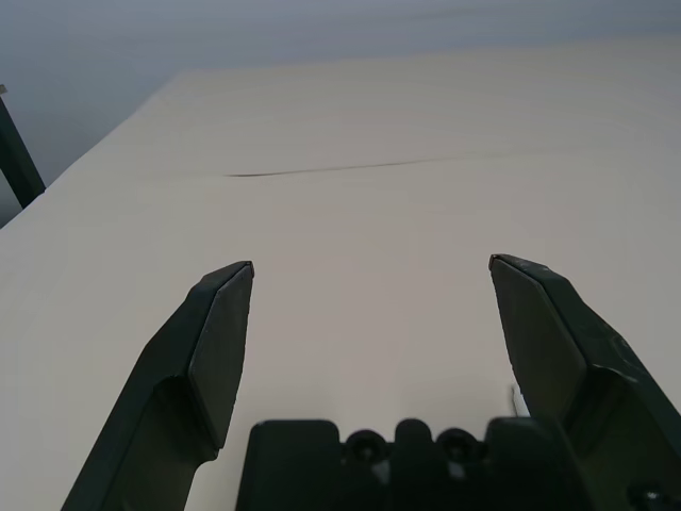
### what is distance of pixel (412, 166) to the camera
40.4 centimetres or so.

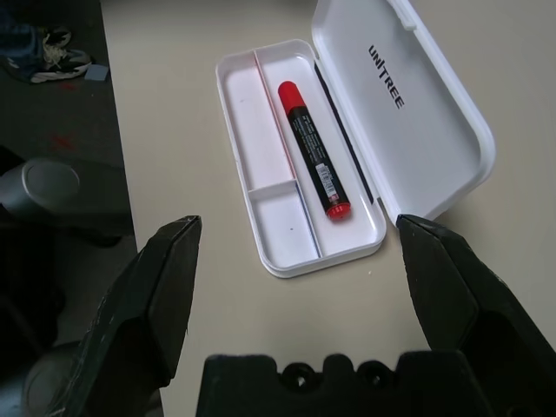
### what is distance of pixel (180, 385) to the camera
21.0 centimetres or so.

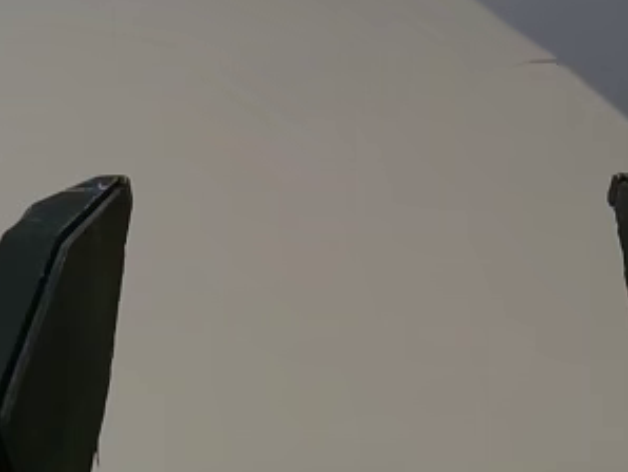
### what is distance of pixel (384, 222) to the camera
34.5 centimetres or so.

